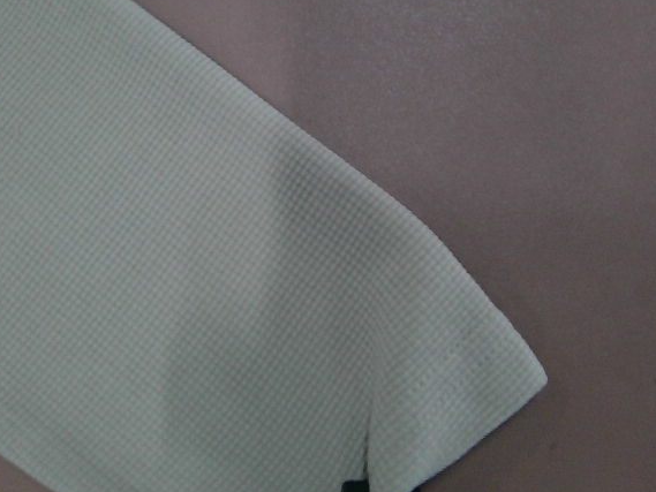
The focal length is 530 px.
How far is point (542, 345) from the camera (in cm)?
15.4
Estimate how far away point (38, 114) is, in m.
0.166
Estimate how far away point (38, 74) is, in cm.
16.7
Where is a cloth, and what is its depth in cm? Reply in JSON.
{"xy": [211, 318], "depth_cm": 15.9}
